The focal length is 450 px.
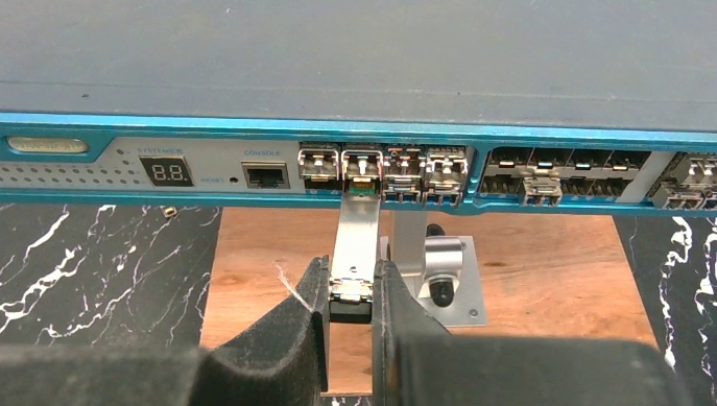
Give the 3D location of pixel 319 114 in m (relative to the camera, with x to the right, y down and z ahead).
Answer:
(-0.012, -0.029, 0.150)

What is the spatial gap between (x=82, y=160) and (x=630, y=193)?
20.0cm

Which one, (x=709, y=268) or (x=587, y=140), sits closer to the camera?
(x=587, y=140)

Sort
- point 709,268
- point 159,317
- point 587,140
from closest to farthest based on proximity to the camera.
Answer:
point 587,140, point 159,317, point 709,268

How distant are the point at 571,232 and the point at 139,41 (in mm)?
459

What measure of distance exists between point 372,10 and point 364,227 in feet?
0.331

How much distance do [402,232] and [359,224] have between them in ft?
0.722

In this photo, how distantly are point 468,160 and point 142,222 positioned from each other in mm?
439

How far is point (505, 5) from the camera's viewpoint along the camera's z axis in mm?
201

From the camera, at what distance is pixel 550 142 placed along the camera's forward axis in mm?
146

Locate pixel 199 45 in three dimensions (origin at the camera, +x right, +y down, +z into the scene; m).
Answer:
(-0.061, -0.060, 0.177)

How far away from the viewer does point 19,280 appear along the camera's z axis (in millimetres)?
460

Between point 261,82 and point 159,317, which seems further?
point 159,317

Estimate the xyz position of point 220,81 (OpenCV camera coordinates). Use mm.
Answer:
(-48, -42, 162)

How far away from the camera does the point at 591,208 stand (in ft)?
0.567

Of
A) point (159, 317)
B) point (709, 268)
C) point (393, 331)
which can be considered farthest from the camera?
point (709, 268)

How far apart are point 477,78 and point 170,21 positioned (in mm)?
125

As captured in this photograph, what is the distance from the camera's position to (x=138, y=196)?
0.575 ft

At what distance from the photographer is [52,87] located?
160 millimetres

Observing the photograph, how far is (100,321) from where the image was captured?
43.9cm

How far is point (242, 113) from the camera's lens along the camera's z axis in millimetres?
151

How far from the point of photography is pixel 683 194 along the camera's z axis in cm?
15.9

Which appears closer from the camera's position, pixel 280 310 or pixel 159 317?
pixel 280 310
